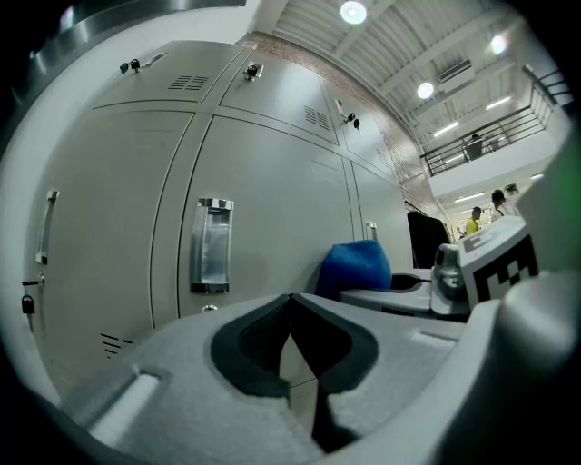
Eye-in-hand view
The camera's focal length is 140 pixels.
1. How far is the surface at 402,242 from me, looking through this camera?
0.331 m
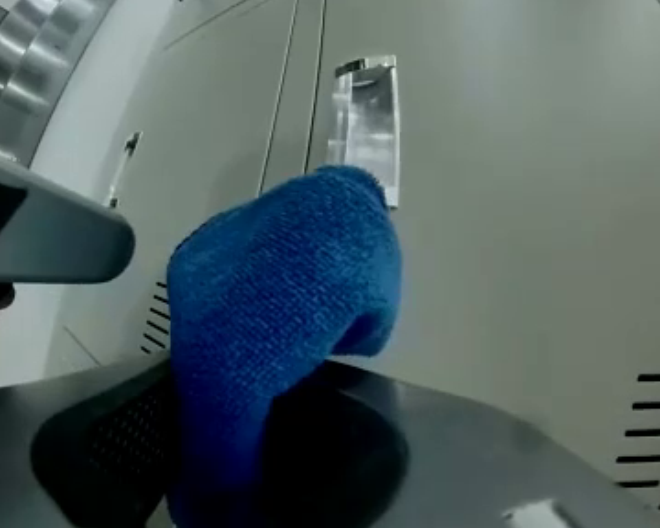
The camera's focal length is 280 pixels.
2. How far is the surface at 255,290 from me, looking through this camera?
0.069 m
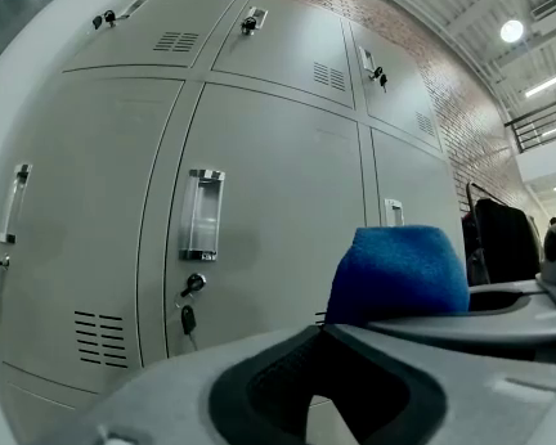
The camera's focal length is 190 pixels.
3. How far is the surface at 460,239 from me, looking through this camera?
0.324 m
